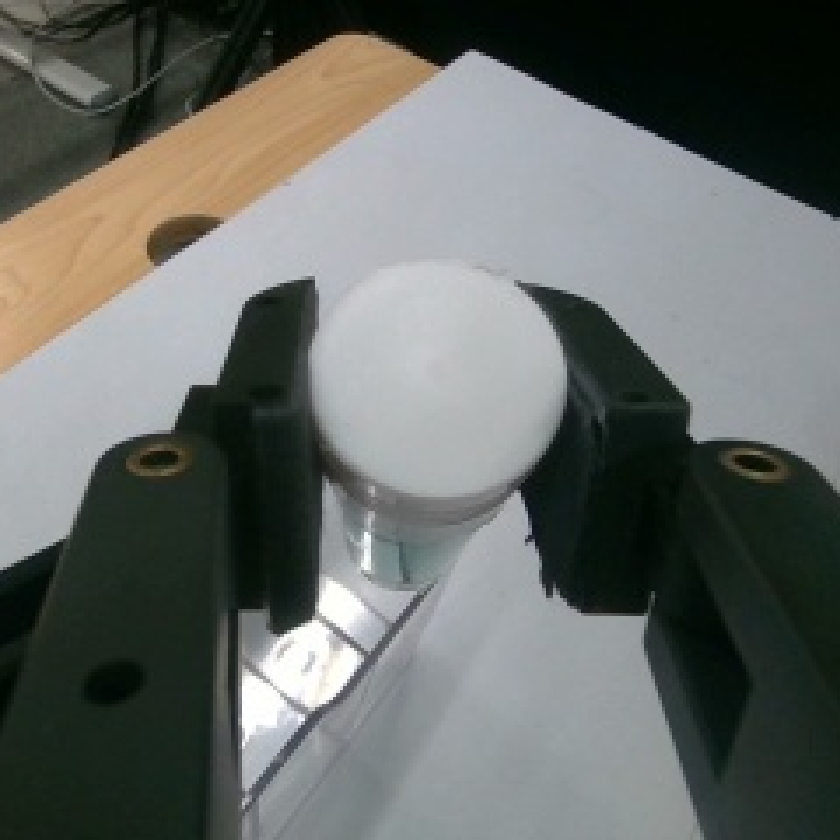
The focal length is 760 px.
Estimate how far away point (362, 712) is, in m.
0.236
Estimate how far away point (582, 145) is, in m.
0.451
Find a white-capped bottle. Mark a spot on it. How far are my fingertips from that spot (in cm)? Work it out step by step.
Where the fingertips would meet: at (398, 387), depth ≈ 10.8 cm
White-capped bottle: at (435, 407), depth ≈ 9.3 cm
Ahead = object depth - fingertip depth = 9.3 - 10.8 = -1.5 cm
Right of the fingertips ≈ 0.4 cm
Down from the fingertips ≈ 0.3 cm
Straight-line distance = √(ahead² + right² + down²) = √((-1.5)² + 0.4² + 0.3²) = 1.6 cm
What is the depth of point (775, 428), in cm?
33.5
